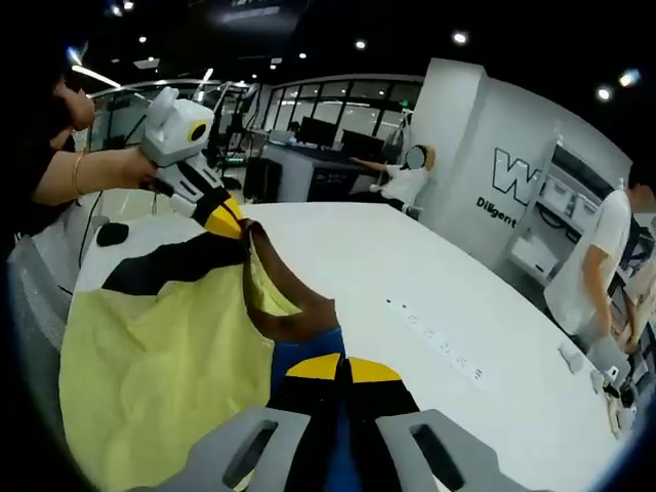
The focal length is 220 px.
1. how far is the spot at (x=208, y=192) from the white table located at (x=429, y=296) in real life
Report lengths in m.
About 0.46 meters.
2. Order the white table located at (x=429, y=296) and the spot at (x=208, y=192) by distance to the camera: which is closest?
The spot at (x=208, y=192).
3. Where along the depth axis is the spot at (x=368, y=111), counting from the camera? Report lengths in m.
About 3.28 meters.
4. Is the spot at (x=474, y=232) nearer the camera than the spot at (x=256, y=253), or is it the reverse?
The spot at (x=256, y=253).
5. From where this photo was taken, how far away is the spot at (x=400, y=131)? Report lengths in m.
About 2.14 meters.
6. Along the viewing direction, how far away is the spot at (x=511, y=224)? Report lengths in m.
About 1.79 meters.
7. Depth to the spot at (x=494, y=221), please. Report lengths in m.
About 1.94 meters.
